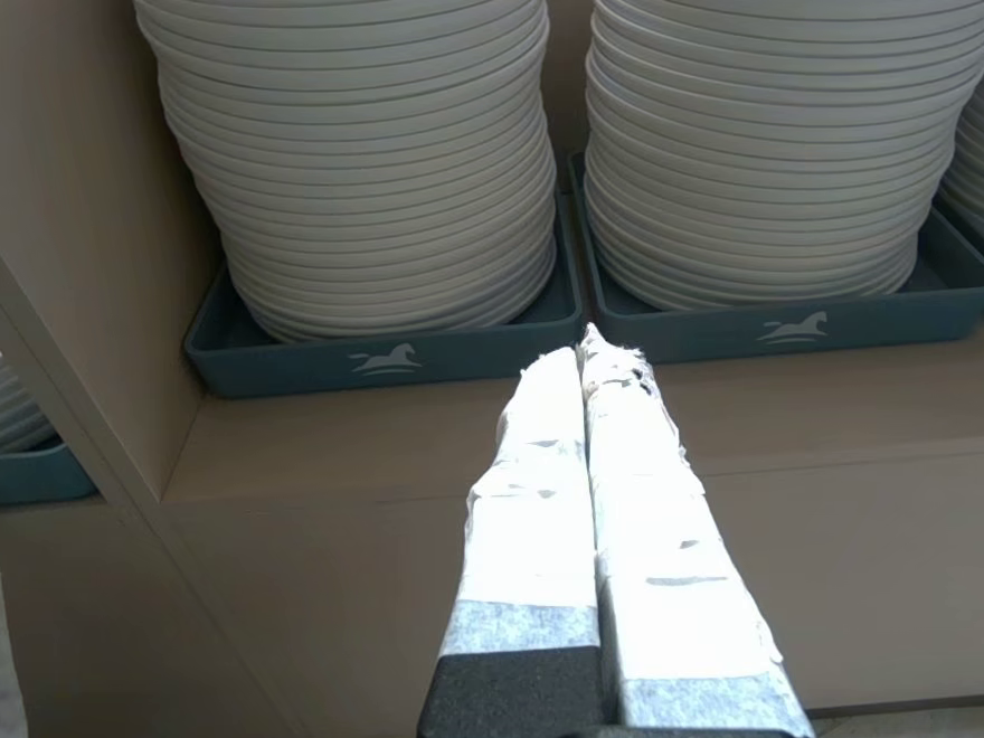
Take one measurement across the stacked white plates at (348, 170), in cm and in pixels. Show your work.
Actual span ≈ 21.4 cm
Edges: (191, 170), (555, 170)
Span in pixels = 555 - 191 = 364 px
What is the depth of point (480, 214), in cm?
41.5
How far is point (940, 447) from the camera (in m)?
0.393
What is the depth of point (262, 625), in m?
0.473
